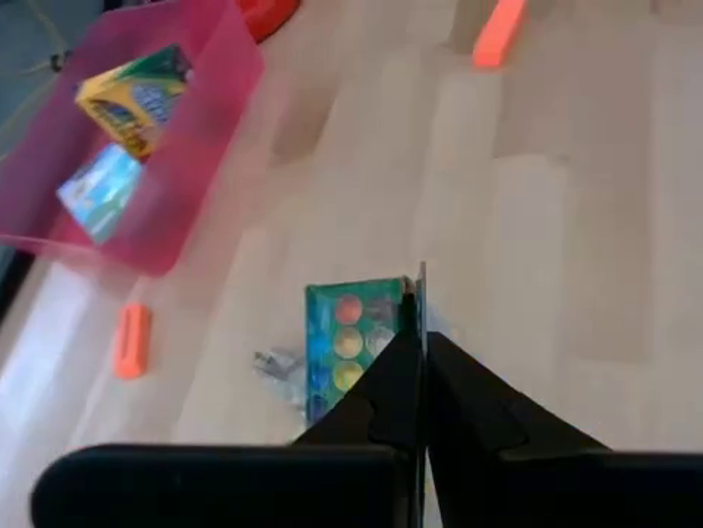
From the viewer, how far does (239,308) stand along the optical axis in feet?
1.138

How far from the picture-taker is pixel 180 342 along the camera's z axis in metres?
0.355

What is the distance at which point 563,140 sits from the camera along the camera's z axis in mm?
302

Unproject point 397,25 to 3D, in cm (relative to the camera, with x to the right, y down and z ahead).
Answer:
(4.1, -20.8, 41.3)

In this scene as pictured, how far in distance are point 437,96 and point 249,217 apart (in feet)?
0.571

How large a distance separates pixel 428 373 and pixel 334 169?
0.300 meters

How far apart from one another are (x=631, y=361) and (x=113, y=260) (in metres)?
0.349

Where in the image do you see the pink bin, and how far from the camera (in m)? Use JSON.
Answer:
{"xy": [198, 191], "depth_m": 0.404}

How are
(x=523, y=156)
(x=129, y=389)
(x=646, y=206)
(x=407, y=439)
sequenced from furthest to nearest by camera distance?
1. (x=129, y=389)
2. (x=523, y=156)
3. (x=646, y=206)
4. (x=407, y=439)

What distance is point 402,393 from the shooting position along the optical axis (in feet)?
0.238

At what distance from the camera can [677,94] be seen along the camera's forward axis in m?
0.284

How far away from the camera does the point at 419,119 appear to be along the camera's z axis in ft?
1.172

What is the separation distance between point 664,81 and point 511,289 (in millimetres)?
169

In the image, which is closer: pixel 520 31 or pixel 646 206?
pixel 646 206

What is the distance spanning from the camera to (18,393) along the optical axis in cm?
40.0

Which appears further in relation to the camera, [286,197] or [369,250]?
[286,197]

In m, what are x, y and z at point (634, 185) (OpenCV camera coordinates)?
(0.167, -0.046, 0.271)

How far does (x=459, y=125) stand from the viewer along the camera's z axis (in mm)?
340
